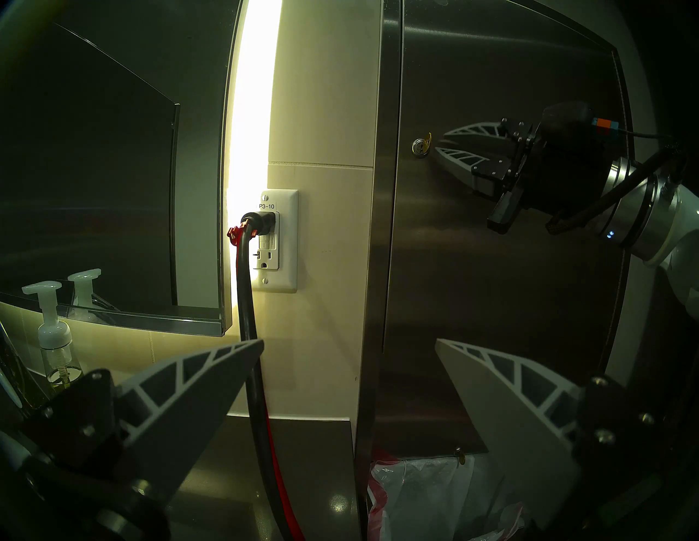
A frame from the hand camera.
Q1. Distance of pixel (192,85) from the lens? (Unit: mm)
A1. 274 millimetres.

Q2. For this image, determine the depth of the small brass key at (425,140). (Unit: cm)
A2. 33.2 centimetres.

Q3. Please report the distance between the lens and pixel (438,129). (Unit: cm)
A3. 33.1 centimetres.

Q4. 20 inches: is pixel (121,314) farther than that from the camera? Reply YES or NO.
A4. NO.

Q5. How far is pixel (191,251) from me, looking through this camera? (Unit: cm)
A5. 30.1 centimetres.

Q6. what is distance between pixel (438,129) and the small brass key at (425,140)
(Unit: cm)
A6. 2.4 centimetres.

